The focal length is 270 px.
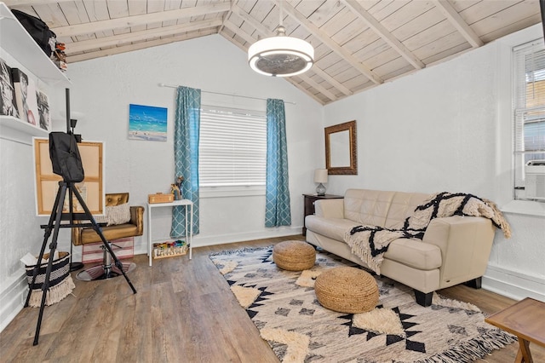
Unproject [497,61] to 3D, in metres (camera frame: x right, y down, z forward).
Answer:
(2.13, -1.13, 2.52)

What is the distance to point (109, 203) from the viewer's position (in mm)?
3393

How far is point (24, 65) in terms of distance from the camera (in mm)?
2354

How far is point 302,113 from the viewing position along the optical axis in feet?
16.0

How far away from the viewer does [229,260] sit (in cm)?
339

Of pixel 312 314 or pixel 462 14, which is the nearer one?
pixel 312 314

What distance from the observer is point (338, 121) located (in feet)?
15.3

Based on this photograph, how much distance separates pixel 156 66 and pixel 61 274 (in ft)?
9.52

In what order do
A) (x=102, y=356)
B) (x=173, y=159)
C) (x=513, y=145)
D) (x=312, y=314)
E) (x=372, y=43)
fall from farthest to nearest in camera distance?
(x=173, y=159) → (x=372, y=43) → (x=513, y=145) → (x=312, y=314) → (x=102, y=356)

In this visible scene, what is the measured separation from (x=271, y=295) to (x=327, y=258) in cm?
121

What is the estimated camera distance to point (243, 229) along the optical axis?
175 inches

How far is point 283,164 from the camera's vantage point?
4.55 m

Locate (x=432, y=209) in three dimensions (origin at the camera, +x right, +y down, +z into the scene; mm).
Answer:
(1634, 283, 2727)

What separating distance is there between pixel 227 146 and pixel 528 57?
3626mm

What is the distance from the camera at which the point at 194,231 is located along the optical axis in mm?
3951

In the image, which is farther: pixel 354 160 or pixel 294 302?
pixel 354 160

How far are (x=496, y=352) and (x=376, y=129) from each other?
291 centimetres

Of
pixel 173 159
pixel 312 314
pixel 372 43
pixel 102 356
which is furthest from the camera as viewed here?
pixel 173 159

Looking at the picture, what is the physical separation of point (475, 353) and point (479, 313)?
23.3 inches

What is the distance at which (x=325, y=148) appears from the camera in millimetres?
4953

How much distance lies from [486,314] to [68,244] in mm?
4419

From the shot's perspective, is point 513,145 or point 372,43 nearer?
point 513,145

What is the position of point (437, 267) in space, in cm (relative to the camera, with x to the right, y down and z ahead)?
(134, 70, 217)
